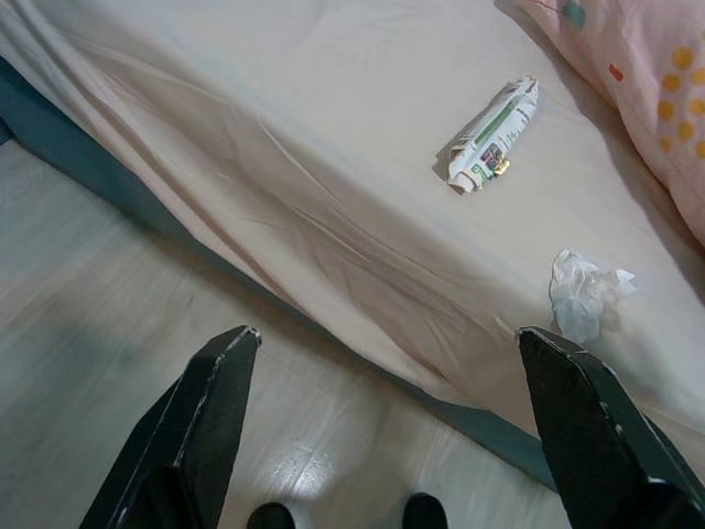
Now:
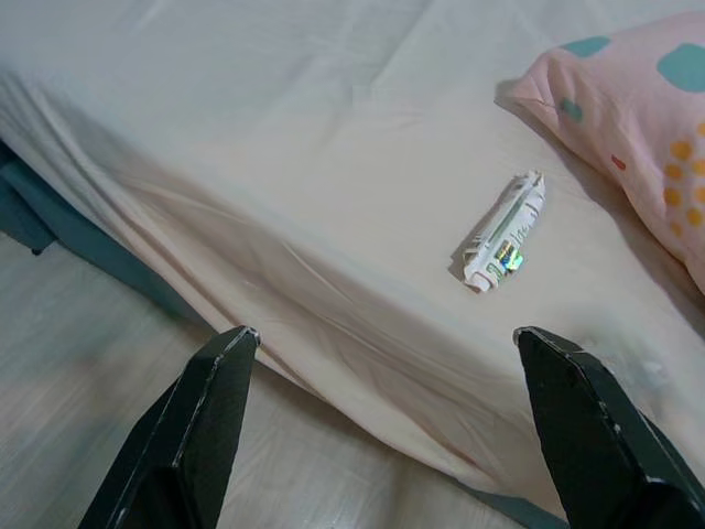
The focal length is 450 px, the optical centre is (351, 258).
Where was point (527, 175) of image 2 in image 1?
[521, 80]
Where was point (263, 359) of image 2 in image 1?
[235, 262]
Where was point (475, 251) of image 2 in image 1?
[461, 148]
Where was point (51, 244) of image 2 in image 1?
[7, 142]
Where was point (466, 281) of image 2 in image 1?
[450, 181]
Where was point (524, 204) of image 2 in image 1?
[516, 109]
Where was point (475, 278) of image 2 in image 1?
[459, 177]
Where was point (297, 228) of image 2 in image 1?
[277, 111]
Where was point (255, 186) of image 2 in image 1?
[232, 62]
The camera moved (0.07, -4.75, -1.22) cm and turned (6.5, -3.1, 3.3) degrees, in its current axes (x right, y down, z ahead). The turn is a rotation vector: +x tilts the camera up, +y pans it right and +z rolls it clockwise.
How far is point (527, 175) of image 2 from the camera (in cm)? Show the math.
Match in image 1: (521, 80)
Lens distortion: small
Without the rotation = (521, 80) rotated by (-6.5, 3.1, -3.3) degrees = (533, 124)
Shift in y = 124 - 175 = -51 px
Pixels from centre = 124 - 258 = -134 px
Depth = (focal length * move down - pixels from centre * move ahead) / shift = (450 * (-4.75) - (-134) * (-1.22)) / (-51) = (-2137.5 - 163.48) / (-51) = -2300.98 / (-51) = 45.1 cm
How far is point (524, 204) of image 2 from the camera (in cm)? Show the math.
Match in image 1: (516, 109)
Lens distortion: small
Without the rotation = (516, 109) rotated by (-6.5, 3.1, -3.3) degrees = (531, 152)
Shift in y = 152 - 204 = -52 px
Pixels from centre = 152 - 258 = -106 px
Depth = (focal length * move down - pixels from centre * move ahead) / shift = (450 * (-4.75) - (-106) * (-1.22)) / (-52) = (-2137.5 - 129.32) / (-52) = -2266.82 / (-52) = 43.6 cm
